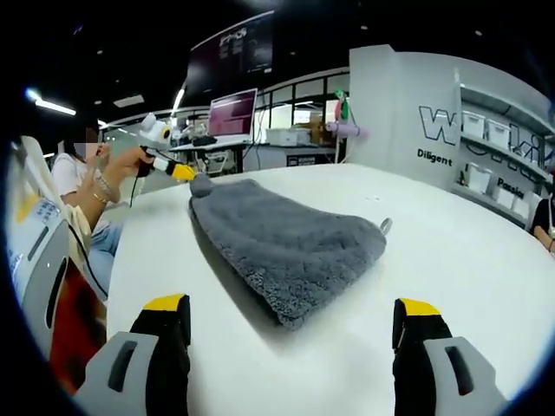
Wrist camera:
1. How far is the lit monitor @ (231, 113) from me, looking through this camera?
764 mm
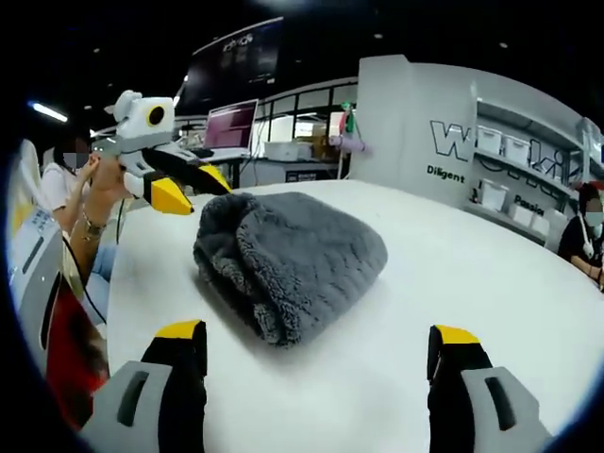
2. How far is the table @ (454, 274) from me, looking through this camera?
265 mm
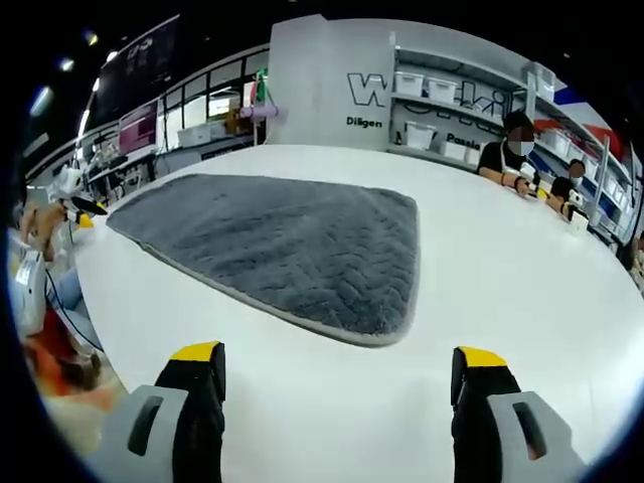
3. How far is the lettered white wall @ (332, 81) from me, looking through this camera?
2092 mm
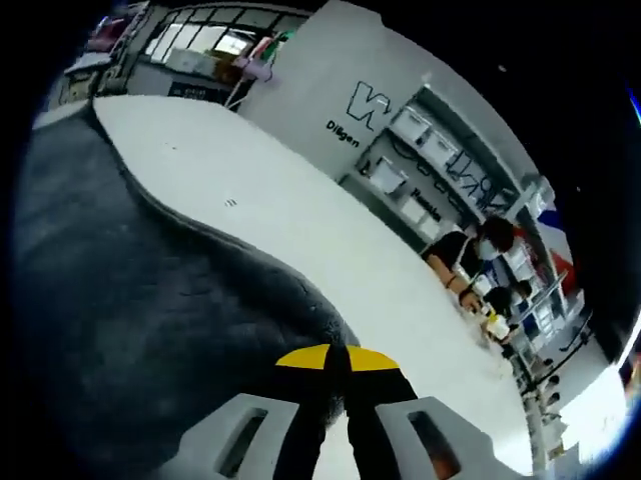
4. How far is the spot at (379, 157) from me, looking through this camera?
2239 mm
